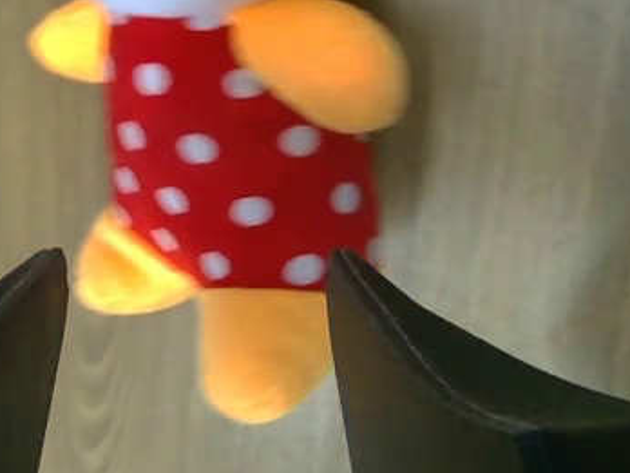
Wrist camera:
Query: Check: the spot at pixel 87,89 nearer than 0.1m to camera?
Result: no
Query: For this image, determine the depth of the spot at pixel 332,116. Measure in metres. Tell me briefly.
Result: Somewhere near 0.158m.
Query: What's the camera's distance to the spot at pixel 178,194, in metres? Answer in a sentence.
Result: Its depth is about 0.173m.
Query: The spot at pixel 147,4 is how far from the spot at pixel 129,419, in metres? Tell me briefly.
Result: Approximately 0.183m.
Query: Quick one: depth of the spot at pixel 147,4, in metres? Tell me briefly.
Result: 0.154m, roughly.
Query: Distance from camera: which is greater, the spot at pixel 129,419 or the spot at pixel 381,325? Answer in a sentence.
Result: The spot at pixel 129,419 is more distant.
Query: Where along the depth axis is the spot at pixel 22,417, counting from the camera, in metres? Tell me briefly.
Result: About 0.114m from the camera.
